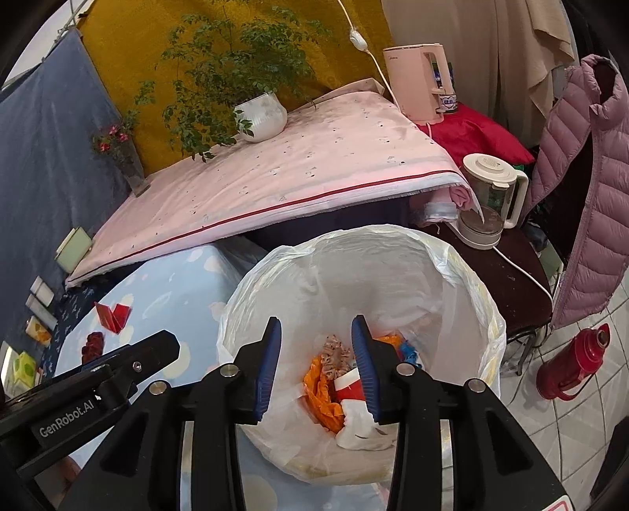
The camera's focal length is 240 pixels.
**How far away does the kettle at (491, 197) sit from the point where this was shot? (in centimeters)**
43.6 centimetres

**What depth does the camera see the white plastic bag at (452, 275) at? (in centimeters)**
20.3 centimetres

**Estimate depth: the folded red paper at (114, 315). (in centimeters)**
33.3 centimetres

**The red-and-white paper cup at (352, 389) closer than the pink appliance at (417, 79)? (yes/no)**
yes

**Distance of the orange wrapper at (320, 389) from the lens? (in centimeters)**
29.9 centimetres

